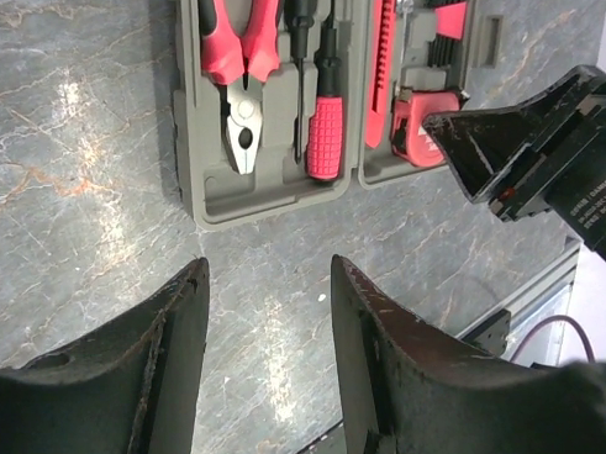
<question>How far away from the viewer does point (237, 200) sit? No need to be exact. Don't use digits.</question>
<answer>Twelve inches.</answer>
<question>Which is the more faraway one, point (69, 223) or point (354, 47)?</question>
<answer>Point (354, 47).</answer>
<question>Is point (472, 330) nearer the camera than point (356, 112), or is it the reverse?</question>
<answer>Point (356, 112).</answer>
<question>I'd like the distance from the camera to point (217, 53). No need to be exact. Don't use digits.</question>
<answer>Ten inches.</answer>
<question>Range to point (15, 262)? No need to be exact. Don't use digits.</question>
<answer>Nine inches.</answer>
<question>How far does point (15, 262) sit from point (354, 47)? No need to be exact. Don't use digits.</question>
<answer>Nine inches.</answer>
